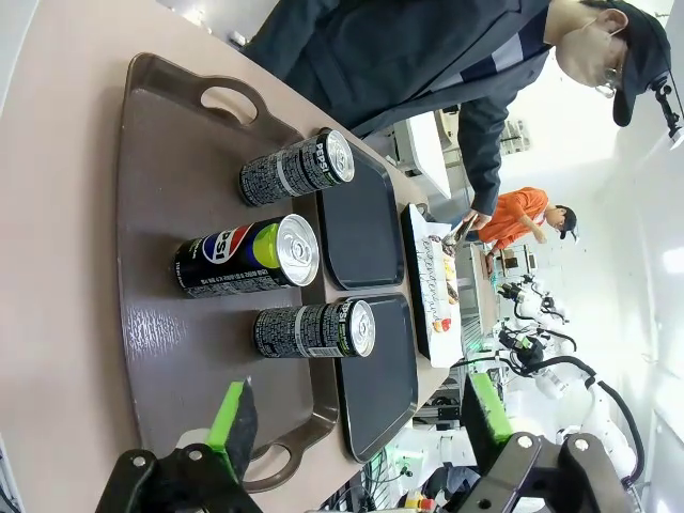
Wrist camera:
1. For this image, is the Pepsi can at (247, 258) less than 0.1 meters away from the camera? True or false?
False.
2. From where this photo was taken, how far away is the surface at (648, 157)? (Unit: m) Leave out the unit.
2.96
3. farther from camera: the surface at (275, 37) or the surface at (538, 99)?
surface at (538, 99)
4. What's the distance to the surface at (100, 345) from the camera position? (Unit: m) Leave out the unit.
0.24
